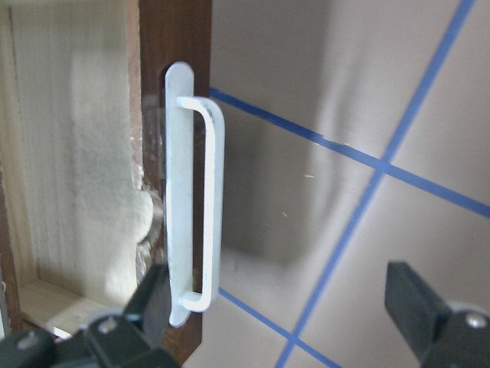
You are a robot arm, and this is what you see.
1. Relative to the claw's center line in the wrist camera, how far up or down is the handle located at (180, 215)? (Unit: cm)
up 0.3 cm
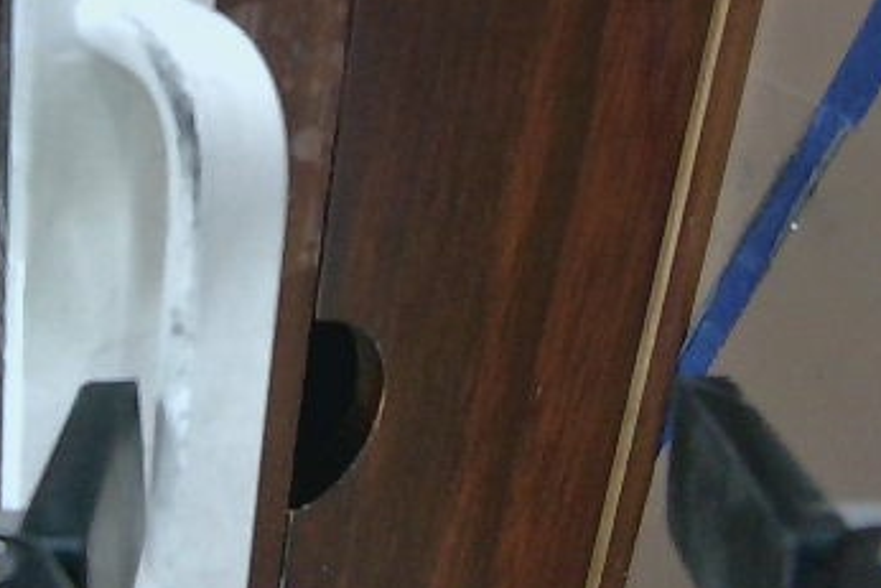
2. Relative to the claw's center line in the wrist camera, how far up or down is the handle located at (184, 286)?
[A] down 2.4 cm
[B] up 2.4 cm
B
